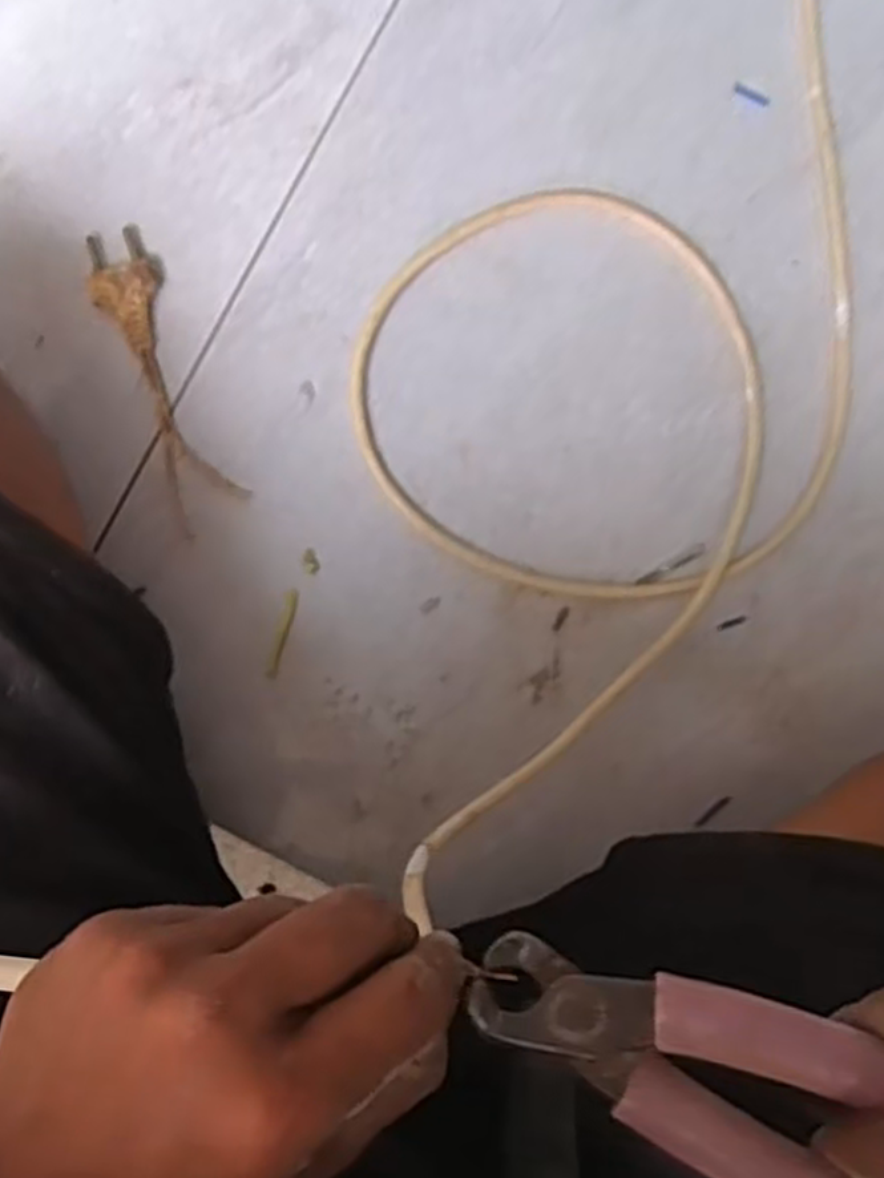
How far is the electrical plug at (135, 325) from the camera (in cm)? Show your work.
Endpoints: (126, 225), (230, 498)
Physical span ≈ 14.2 cm
Apparent span = sqrt((230 - 126)^2 + (498 - 225)^2) = 292 px
Focal length ≈ 1030 px
Depth = focal length * physical span / apparent span = 1030 * 14.2 / 292 = 50.1 cm
